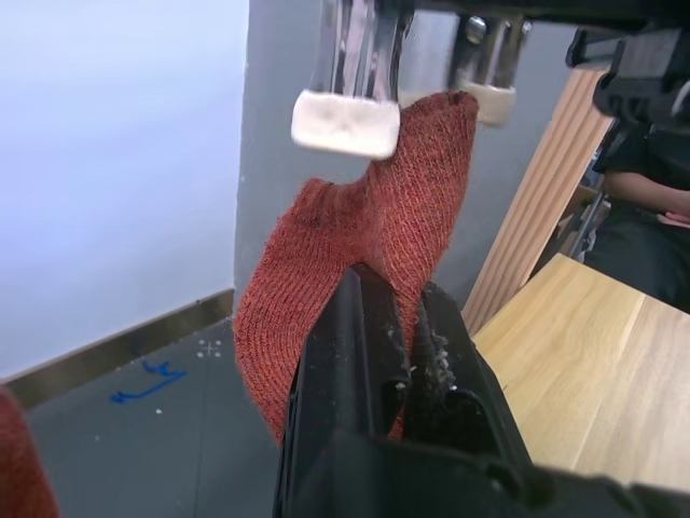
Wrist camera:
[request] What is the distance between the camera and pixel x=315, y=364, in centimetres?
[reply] Around 6.3 cm.
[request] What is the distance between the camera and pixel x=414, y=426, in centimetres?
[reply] Around 6.5 cm.
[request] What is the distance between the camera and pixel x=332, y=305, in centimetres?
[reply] Around 7.2 cm.
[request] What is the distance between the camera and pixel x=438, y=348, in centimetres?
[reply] Around 6.8 cm.
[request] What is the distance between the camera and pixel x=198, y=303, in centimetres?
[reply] Around 105.7 cm.
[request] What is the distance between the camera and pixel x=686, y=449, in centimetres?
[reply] Around 22.2 cm.
